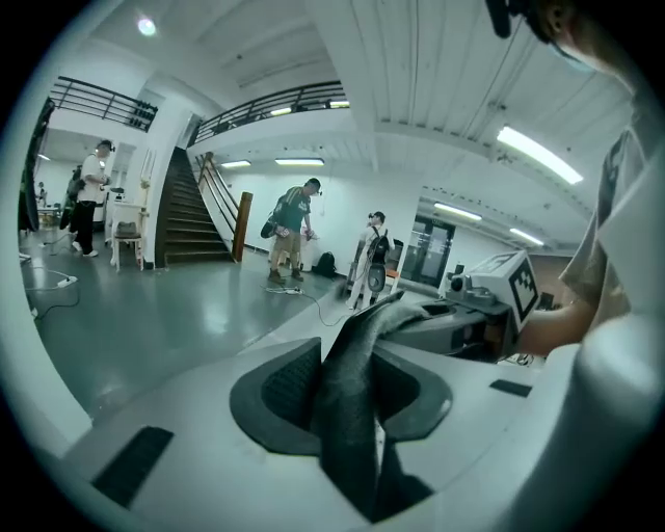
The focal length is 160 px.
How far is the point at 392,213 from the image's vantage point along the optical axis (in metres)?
2.99

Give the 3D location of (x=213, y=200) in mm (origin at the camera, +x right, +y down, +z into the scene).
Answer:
(-2754, -1461, 2888)

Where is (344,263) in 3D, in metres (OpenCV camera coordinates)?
(0.199, -0.019, 3.297)

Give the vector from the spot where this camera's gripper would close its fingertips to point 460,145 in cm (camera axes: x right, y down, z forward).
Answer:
(162.2, -159.2, 129.8)

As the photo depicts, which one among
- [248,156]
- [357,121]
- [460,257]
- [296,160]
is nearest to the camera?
[357,121]

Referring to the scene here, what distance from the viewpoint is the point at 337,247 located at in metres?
3.32

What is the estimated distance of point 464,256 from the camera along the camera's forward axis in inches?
181.93

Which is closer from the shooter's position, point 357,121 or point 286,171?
point 357,121

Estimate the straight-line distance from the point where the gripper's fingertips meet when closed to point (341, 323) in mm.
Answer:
2080

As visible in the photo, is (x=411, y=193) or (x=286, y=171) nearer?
(x=411, y=193)

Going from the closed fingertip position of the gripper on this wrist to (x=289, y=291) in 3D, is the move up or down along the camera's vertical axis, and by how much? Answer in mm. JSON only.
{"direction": "down", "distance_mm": 287}

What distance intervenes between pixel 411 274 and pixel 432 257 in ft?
3.26

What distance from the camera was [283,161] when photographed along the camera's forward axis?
294.7 centimetres

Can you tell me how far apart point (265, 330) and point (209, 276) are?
1.22 meters

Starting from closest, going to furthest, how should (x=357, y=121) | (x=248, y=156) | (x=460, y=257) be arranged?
(x=357, y=121) < (x=248, y=156) < (x=460, y=257)

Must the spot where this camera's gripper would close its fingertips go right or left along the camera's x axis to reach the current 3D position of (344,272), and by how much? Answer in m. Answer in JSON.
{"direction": "right", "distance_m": 0.192}

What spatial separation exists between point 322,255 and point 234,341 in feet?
8.18

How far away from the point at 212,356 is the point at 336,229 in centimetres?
300.6

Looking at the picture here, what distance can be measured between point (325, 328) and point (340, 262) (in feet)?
5.65

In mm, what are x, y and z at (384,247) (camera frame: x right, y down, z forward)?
(856, -284, 2613)

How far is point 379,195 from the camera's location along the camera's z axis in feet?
9.89

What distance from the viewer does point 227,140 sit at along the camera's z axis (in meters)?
2.56

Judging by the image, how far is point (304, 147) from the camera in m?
2.76

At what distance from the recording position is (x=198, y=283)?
4.640 feet

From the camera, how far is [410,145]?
2.00 meters

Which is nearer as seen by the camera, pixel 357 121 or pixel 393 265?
pixel 357 121

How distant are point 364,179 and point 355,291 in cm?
232.7
